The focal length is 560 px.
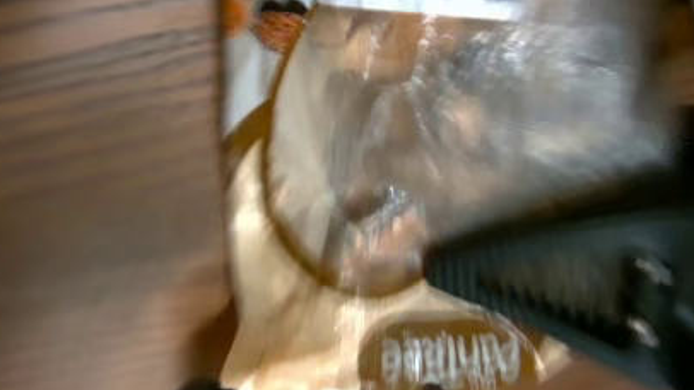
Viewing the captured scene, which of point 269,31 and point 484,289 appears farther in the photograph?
point 484,289

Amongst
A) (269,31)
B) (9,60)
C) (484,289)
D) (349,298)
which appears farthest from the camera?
(349,298)

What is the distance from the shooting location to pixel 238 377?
193mm

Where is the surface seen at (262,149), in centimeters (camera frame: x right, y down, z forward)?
(-2.6, -1.4, 17.0)

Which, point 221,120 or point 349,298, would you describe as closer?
point 221,120

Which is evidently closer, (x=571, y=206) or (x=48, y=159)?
(x=48, y=159)

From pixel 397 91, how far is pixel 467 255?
0.191 feet

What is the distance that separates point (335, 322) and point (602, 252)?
0.093 m

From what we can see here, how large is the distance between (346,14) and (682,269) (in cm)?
11.6

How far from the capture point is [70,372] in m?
0.166

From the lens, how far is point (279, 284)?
190mm

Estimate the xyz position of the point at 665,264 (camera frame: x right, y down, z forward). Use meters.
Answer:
(0.083, 0.018, 0.149)

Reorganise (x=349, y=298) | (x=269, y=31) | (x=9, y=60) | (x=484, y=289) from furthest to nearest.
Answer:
(x=349, y=298)
(x=484, y=289)
(x=269, y=31)
(x=9, y=60)

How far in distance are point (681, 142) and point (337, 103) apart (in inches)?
4.28

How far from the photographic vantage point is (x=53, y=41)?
0.134m

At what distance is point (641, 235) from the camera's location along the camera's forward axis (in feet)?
0.486

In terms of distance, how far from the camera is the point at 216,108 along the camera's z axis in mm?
159

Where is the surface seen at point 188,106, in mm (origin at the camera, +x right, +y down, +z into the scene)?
(-45, -25, 155)

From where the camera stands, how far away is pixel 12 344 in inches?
6.07

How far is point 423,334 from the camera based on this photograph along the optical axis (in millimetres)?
224

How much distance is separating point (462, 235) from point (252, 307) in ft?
0.247

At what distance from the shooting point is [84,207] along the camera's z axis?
15.1 centimetres

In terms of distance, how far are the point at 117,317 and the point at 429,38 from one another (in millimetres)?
134
